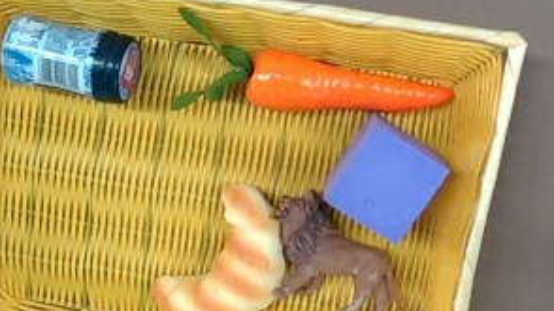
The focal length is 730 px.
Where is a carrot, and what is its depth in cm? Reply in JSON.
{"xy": [287, 81], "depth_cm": 50.0}
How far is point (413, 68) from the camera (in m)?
0.520
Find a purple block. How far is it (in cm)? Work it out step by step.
Position in the image: (387, 176)
Opposite edges: (358, 220), (413, 138)
Size in the image = √((413 − 358)² + (220 − 138)²) = 99 px
Actual size ≈ 6.6 cm
Depth = focal length × actual size ÷ size in the image = 730 × 6.6 ÷ 99 = 48.7 cm
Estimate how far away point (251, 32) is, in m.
0.491
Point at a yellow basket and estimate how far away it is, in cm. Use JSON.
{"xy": [57, 200], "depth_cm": 55.1}
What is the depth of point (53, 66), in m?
0.480
